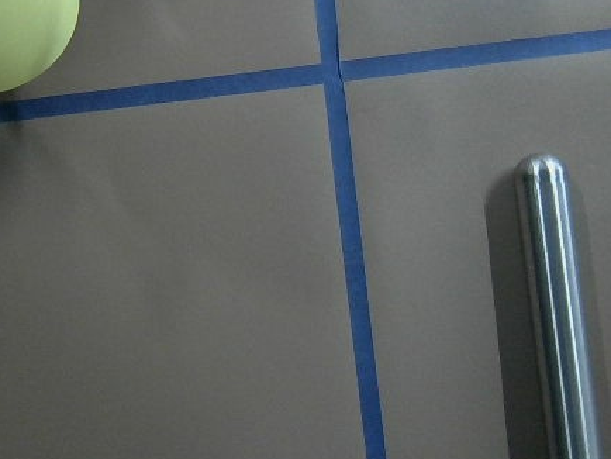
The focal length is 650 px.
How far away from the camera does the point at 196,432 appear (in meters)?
0.33

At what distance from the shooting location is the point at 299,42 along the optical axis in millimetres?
313

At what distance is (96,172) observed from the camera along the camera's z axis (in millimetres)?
320

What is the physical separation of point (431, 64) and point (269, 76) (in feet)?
0.26

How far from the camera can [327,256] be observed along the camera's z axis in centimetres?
32.4

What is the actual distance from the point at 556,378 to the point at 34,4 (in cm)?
27.0

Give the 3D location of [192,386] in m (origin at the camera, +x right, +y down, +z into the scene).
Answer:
(-0.056, 0.078, 0.330)

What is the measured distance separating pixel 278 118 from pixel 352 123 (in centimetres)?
3.6

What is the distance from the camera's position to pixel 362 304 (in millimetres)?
326

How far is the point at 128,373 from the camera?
1.081ft

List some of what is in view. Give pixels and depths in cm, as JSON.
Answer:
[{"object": "steel muddler rod", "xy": [563, 327], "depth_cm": 31.0}]

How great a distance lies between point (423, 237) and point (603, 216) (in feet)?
0.29

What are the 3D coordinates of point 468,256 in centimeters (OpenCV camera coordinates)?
(7.9, 1.3, 32.3)

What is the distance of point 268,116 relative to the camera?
0.32 metres

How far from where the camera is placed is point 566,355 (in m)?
0.31
